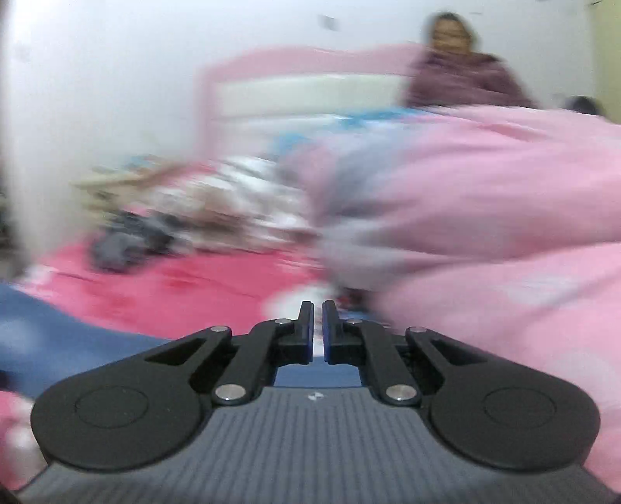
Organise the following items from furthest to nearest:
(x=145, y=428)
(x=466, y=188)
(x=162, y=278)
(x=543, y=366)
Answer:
(x=162, y=278)
(x=466, y=188)
(x=543, y=366)
(x=145, y=428)

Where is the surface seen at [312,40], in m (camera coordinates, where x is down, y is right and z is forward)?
(-0.948, -0.017, 1.075)

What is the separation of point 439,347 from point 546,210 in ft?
0.517

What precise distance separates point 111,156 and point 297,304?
72.89 inches

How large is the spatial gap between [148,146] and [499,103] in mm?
1762

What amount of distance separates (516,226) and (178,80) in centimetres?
166.4

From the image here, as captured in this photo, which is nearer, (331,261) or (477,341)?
(477,341)

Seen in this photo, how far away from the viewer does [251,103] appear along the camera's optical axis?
121.0 cm

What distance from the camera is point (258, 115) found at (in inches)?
48.15

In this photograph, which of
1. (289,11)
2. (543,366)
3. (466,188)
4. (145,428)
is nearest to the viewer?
(145,428)

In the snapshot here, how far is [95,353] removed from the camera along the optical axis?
0.279 meters

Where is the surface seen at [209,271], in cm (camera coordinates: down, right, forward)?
(4.3, -19.1, 49.0)

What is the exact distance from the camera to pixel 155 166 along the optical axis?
1231 mm

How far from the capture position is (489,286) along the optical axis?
0.611 ft

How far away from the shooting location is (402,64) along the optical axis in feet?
3.316

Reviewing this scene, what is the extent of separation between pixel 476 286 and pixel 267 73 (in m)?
1.320

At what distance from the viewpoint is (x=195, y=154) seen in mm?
1408

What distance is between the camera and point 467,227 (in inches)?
7.87

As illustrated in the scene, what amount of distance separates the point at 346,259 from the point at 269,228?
232 millimetres

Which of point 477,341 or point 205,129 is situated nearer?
point 477,341

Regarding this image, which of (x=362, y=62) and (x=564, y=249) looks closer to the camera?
(x=564, y=249)

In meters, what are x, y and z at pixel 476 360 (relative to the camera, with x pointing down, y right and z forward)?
(0.032, 0.045, 0.069)

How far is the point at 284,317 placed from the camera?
15.11 inches
